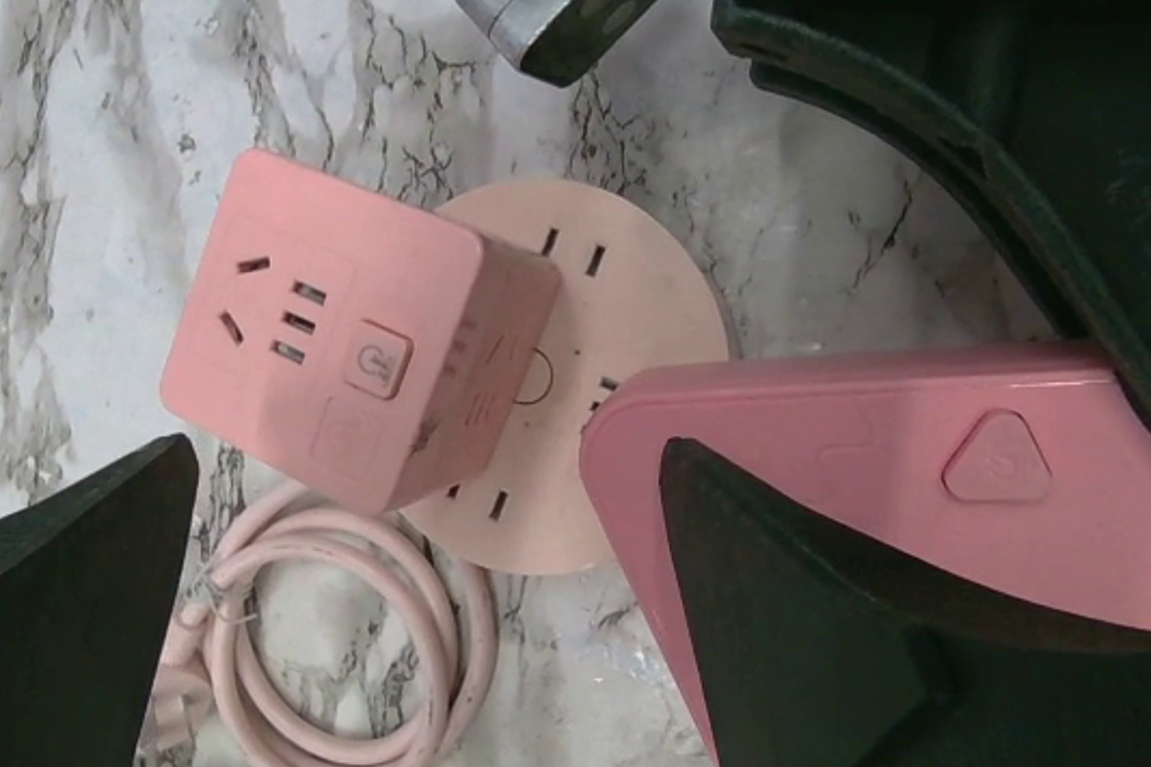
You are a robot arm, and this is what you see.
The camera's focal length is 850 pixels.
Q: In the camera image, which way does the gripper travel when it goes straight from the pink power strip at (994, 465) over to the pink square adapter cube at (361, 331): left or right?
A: Left.
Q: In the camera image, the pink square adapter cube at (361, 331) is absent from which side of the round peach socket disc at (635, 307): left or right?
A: Right.
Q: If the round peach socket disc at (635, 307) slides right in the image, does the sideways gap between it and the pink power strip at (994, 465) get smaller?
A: Yes.
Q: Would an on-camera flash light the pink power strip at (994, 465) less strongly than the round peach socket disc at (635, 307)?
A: No.
